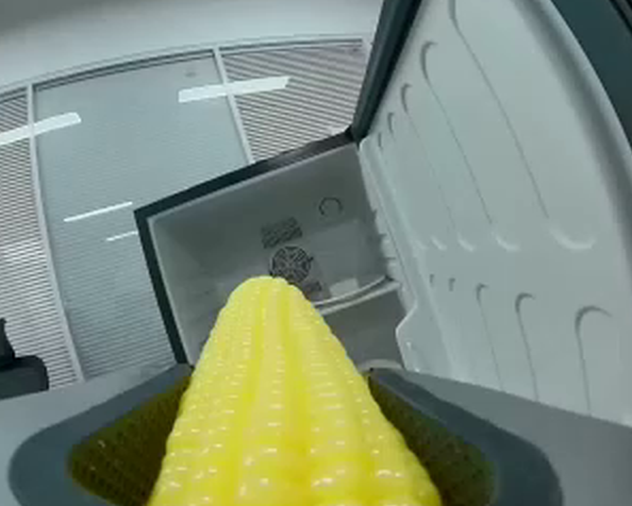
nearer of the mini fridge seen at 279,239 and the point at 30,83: the mini fridge seen at 279,239
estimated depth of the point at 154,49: 1.48 m
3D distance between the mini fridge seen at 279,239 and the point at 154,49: 1.62 m
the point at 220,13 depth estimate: 1.64 m
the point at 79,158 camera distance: 1.32 m
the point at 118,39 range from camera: 1.41 m
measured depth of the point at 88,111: 1.34 m
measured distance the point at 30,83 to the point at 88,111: 0.42 m
